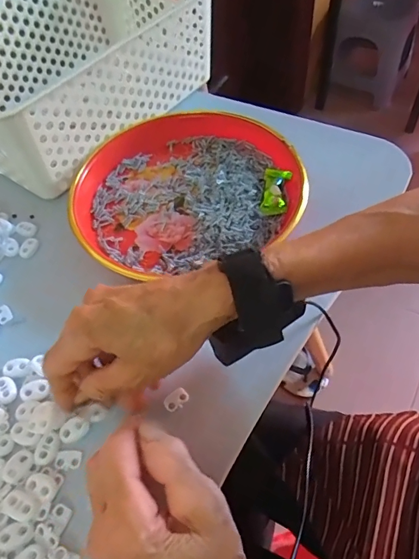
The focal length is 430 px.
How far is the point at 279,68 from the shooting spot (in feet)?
6.814

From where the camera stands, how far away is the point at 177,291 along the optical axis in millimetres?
249

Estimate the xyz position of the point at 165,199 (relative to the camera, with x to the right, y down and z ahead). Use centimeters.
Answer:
(-4.4, -8.0, 42.3)

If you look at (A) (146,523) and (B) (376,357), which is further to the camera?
(B) (376,357)

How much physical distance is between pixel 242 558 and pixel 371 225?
0.196 meters

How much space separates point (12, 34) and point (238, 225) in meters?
0.368

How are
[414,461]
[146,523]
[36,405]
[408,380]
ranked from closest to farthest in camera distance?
1. [146,523]
2. [36,405]
3. [414,461]
4. [408,380]

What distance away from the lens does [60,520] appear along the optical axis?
26.8 cm

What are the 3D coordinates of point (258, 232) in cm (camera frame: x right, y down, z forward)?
(4.5, -4.3, 38.5)

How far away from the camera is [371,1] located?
5.149 feet

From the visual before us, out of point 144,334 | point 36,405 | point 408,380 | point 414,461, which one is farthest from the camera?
point 408,380

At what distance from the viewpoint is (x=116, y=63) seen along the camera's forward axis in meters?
0.406

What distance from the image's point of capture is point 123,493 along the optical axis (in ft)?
0.701

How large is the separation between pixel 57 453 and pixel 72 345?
0.294 ft

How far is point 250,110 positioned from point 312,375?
2.304 ft

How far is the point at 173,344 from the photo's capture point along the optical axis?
9.52 inches

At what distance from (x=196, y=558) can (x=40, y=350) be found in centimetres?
20.5

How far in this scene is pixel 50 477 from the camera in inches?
11.09

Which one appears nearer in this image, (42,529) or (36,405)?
(42,529)

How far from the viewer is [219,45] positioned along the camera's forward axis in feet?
6.471

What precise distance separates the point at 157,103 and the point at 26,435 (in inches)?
14.38

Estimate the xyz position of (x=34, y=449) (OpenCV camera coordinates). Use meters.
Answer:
(-0.121, 0.118, 0.295)

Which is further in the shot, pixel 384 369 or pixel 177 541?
pixel 384 369
